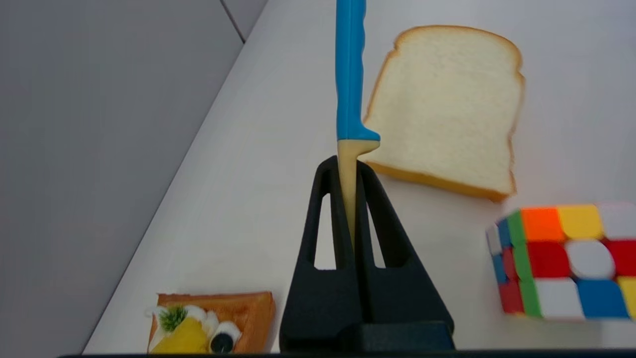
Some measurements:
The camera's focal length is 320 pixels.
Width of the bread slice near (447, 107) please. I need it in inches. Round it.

roughly 4 inches

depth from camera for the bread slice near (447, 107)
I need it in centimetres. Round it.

Estimated at 23 centimetres.

